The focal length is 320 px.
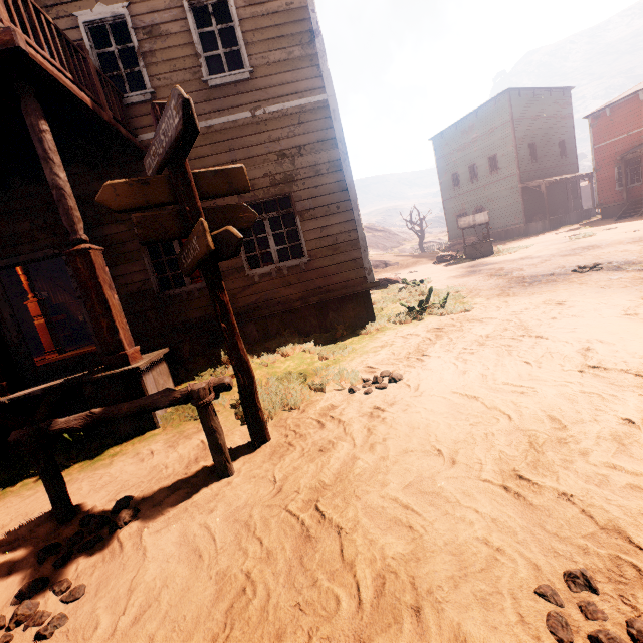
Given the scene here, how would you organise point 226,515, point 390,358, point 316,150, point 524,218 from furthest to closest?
point 524,218, point 316,150, point 390,358, point 226,515

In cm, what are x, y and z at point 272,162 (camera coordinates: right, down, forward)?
(-103, -338, 682)

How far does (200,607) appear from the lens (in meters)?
1.82

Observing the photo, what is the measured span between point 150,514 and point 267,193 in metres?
6.06

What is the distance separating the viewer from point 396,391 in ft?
12.8

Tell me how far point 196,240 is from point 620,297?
6.56 meters

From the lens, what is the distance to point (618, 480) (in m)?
1.97

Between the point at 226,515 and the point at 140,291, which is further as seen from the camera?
the point at 140,291

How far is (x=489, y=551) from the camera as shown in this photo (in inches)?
67.8

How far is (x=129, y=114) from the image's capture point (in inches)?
253

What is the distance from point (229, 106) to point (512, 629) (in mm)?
8169

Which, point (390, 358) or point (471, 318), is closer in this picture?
point (390, 358)

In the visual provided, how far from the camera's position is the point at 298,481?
2.64 metres

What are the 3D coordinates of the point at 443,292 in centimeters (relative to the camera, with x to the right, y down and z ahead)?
(358, -84, 944)

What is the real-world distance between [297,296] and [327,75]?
4.60 meters

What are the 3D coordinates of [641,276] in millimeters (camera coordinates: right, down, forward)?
(6217, -869, 6246)

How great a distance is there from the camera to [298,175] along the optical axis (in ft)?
22.6

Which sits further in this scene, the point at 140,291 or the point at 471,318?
the point at 140,291

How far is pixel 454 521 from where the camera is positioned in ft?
6.37

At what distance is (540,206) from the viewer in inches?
1054

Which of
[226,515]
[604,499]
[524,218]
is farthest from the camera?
[524,218]

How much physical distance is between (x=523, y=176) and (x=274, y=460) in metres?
31.0

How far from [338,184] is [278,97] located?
2.08 metres
